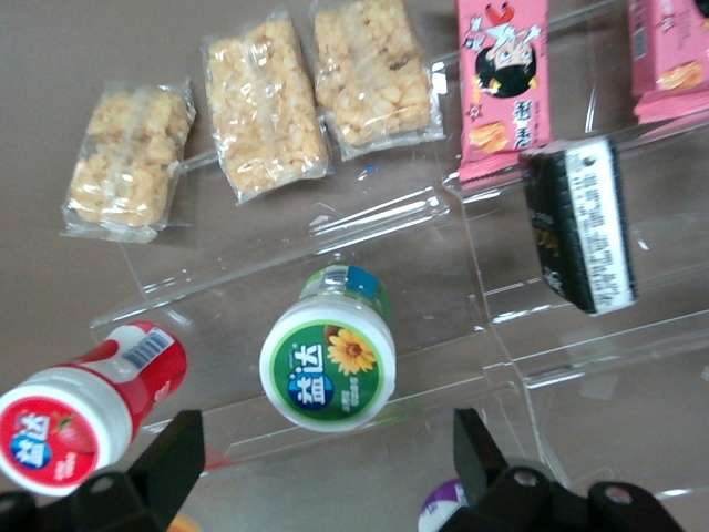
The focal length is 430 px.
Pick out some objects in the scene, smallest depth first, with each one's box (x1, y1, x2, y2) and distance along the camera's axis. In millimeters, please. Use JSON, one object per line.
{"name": "red gum bottle", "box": [0, 321, 187, 497], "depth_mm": 180}
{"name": "pink snack packet", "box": [628, 0, 709, 123], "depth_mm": 230}
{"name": "pink snack packet", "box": [456, 0, 551, 186], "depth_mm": 235}
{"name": "clear plastic tray", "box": [92, 0, 709, 530], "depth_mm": 333}
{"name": "clear plastic tray", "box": [525, 311, 709, 500], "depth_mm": 341}

